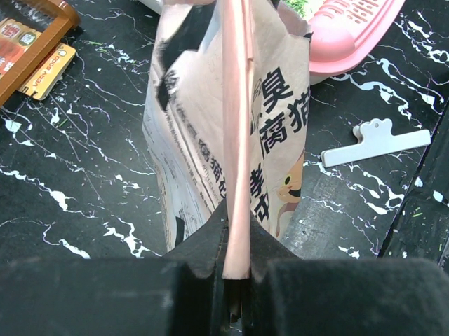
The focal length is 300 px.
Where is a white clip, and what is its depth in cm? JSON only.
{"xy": [377, 143], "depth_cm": 37.9}
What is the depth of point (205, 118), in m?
0.16
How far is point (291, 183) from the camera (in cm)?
24.4
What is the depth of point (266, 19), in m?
0.15
